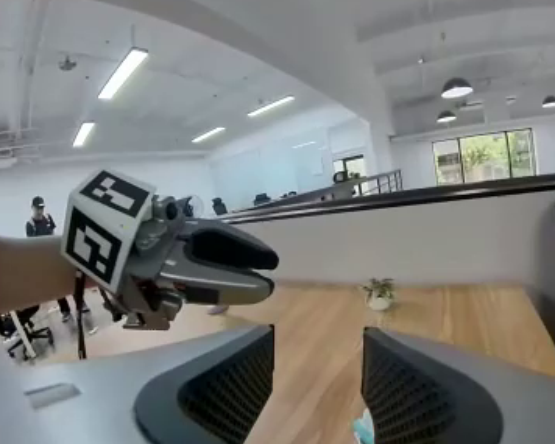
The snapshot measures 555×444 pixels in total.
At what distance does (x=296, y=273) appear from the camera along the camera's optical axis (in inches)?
33.40

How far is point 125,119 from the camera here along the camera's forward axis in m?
5.089

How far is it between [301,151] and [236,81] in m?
2.189

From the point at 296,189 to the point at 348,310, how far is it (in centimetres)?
530.1

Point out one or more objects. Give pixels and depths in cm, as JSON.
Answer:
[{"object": "pouch", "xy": [360, 430], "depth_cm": 25.6}]

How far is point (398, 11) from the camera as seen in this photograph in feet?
8.743

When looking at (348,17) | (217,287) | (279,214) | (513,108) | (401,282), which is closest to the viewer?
(217,287)

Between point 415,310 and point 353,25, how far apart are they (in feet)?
14.768

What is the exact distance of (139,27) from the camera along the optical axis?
2.507 m

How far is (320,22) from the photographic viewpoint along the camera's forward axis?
2372 mm

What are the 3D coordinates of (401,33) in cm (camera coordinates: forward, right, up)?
(306.0, 203.2, 335.2)

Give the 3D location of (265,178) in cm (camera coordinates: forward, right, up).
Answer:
(616.3, -32.1, 114.3)

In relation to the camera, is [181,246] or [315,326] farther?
[315,326]

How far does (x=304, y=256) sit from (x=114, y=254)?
67.4 cm

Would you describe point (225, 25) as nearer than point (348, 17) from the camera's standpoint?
Yes

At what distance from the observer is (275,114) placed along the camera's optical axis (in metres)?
5.909

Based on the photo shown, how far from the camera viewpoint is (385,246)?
0.630 metres

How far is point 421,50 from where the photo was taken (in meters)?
3.535
